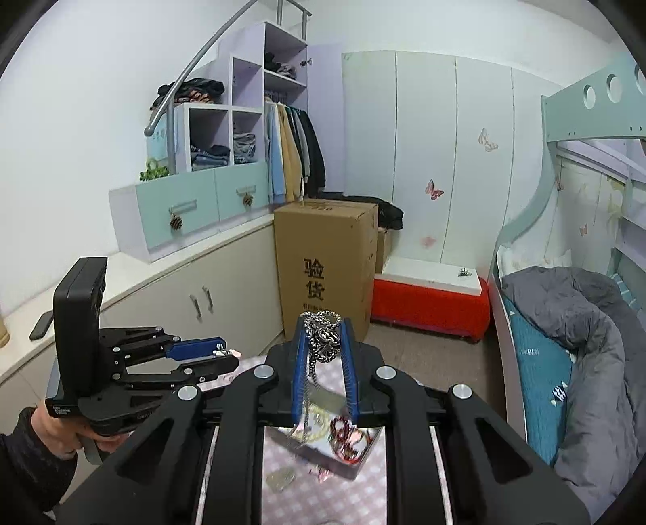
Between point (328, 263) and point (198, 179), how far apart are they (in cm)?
67.6

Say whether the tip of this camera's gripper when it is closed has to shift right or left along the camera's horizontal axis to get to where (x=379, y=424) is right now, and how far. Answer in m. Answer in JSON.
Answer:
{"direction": "right", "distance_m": 0.017}

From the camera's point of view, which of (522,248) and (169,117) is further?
(522,248)

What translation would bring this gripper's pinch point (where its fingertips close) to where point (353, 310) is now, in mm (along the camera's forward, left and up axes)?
(1075, -154, -197)

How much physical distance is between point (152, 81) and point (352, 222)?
126.8 centimetres

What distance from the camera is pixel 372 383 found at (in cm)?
7.7

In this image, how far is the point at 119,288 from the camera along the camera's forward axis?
589mm

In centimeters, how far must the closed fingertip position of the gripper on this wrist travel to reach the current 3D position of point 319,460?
24.7

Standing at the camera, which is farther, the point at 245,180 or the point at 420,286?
the point at 420,286

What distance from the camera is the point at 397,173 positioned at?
150.4 centimetres

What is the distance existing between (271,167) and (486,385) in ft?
5.506

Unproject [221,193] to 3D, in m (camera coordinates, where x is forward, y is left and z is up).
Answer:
(0.997, 0.439, 0.303)

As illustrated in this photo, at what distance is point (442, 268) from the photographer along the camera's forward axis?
152.0 centimetres

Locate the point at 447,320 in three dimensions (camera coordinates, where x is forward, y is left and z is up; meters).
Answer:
(1.350, -0.759, -0.350)

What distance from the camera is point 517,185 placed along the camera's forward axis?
116.4 cm

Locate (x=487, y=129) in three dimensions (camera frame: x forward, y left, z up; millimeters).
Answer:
(1123, -1022, 822)

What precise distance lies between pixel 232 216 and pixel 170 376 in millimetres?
1034

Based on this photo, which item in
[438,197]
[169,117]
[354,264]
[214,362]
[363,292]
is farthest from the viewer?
[438,197]

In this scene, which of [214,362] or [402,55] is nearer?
[214,362]

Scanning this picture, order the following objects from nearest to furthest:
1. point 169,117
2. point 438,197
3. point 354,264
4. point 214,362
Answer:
point 214,362, point 169,117, point 354,264, point 438,197

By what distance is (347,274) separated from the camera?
112.9cm

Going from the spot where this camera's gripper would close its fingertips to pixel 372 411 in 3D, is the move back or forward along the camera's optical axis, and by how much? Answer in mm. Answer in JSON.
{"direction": "back", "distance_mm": 63}

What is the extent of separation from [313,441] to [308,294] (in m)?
0.974

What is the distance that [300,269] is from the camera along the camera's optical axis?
48.12 inches

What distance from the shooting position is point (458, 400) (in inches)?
2.40

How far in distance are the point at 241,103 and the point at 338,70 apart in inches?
27.67

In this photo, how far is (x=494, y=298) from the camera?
122.9cm
